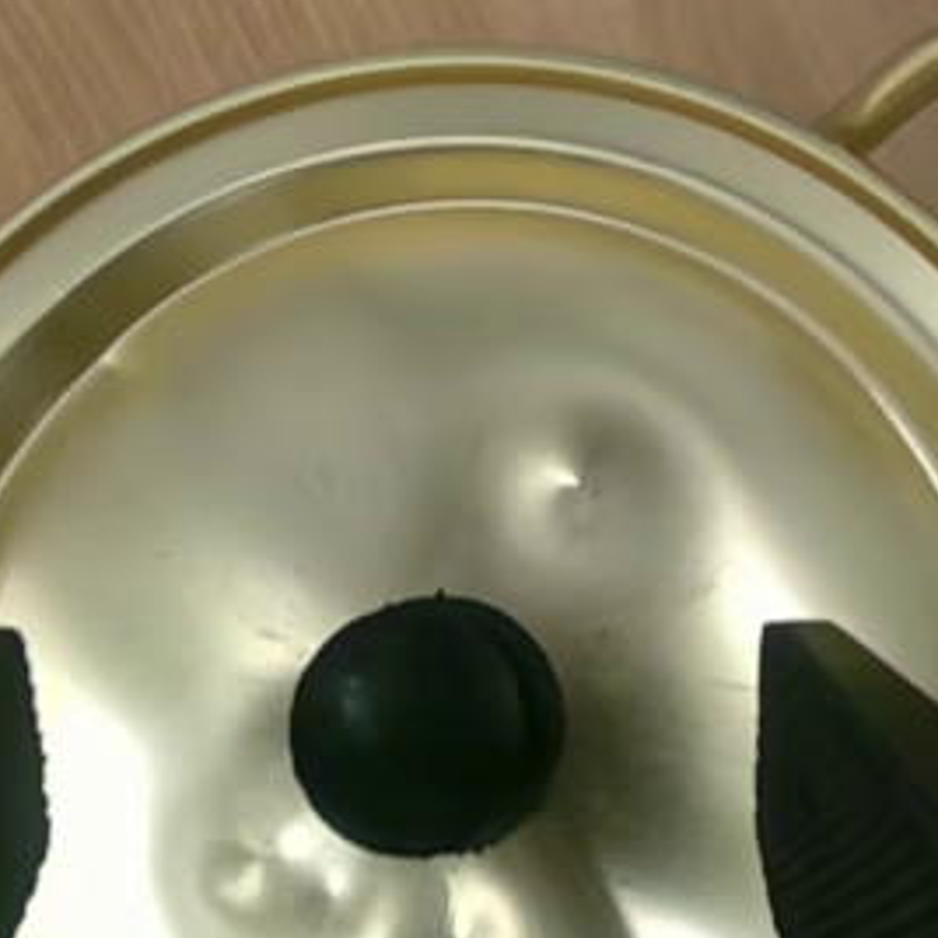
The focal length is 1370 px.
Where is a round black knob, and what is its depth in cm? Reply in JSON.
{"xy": [428, 722], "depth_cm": 13.0}
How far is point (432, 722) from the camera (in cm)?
13.0
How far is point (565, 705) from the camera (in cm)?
15.3
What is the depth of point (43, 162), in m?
0.255
